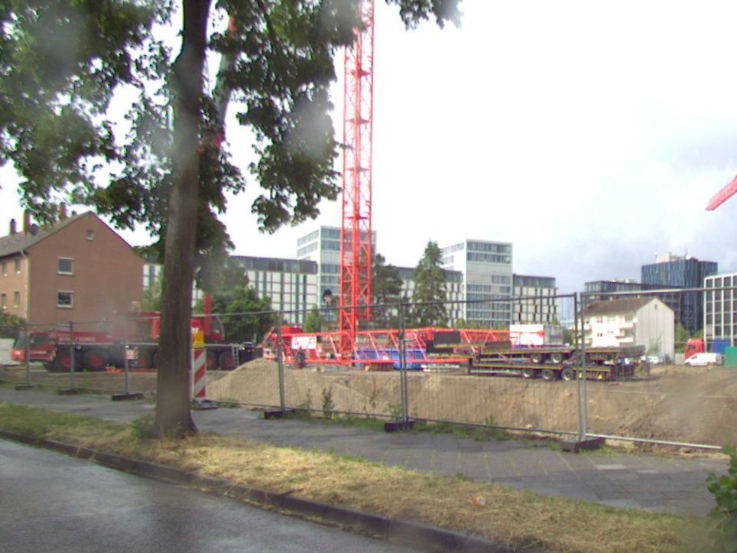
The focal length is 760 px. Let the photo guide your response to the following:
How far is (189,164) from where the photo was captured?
1105 cm

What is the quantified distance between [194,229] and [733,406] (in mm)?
25614

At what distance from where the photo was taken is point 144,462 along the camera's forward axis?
976 cm

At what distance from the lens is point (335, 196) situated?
11.7 metres

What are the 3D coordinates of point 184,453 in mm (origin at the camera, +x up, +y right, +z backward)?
(-2136, -2232, -9814)

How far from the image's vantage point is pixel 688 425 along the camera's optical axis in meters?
30.0

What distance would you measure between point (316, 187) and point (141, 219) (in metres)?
3.15

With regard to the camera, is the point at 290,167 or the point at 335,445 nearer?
the point at 335,445

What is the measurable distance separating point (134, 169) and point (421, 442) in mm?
6090

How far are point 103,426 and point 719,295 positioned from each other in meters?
10.2

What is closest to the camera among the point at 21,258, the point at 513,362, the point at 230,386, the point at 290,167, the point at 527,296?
the point at 527,296

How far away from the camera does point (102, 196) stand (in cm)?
1273

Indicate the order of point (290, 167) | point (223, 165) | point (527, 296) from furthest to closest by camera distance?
point (223, 165), point (290, 167), point (527, 296)

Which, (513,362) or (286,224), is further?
(513,362)

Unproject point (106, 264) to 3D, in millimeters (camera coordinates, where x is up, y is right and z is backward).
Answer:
(894, -22508, -71840)

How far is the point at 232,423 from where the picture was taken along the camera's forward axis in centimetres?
1401

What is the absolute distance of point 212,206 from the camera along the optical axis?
14193mm

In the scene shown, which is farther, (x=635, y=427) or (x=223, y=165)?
(x=635, y=427)

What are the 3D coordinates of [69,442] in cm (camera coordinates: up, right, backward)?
(-237, -428, -1183)

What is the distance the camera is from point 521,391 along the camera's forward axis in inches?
1577

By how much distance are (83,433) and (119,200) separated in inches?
142

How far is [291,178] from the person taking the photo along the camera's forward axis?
11414mm

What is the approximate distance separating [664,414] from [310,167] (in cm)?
2556
